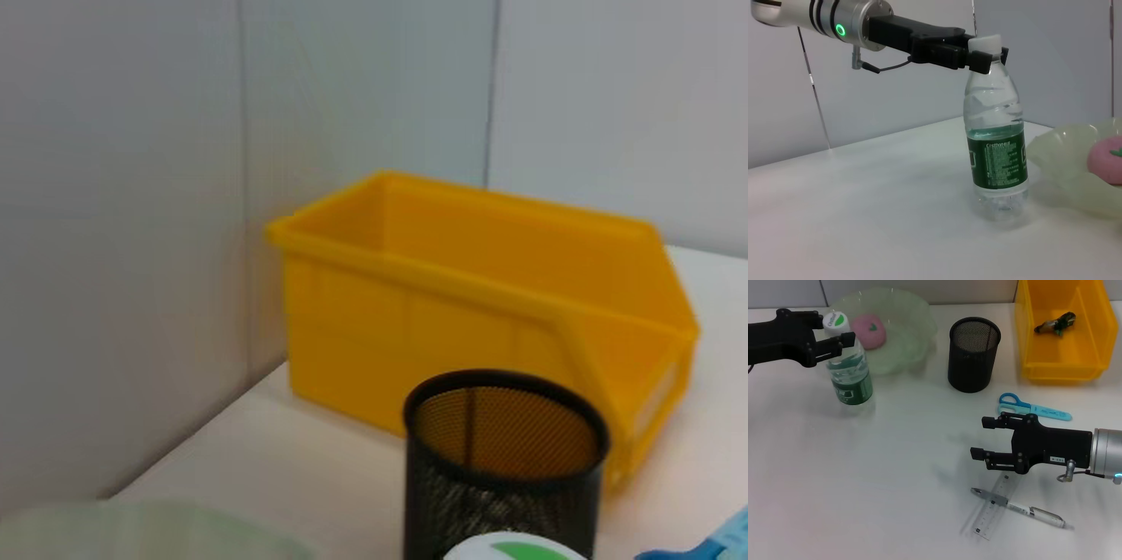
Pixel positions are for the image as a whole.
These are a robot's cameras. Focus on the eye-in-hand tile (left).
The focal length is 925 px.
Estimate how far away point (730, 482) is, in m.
0.517
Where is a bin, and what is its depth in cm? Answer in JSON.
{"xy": [485, 300], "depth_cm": 47.7}
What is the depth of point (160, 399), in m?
0.539
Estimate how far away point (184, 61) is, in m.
0.505
